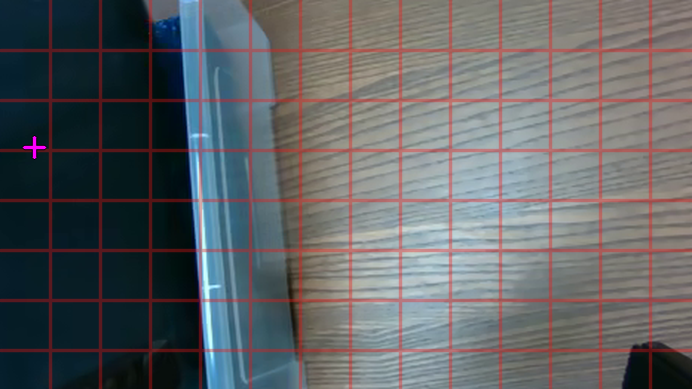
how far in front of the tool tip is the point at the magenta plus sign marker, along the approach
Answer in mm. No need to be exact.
191 mm
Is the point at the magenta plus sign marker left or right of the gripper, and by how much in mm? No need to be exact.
Left by 216 mm
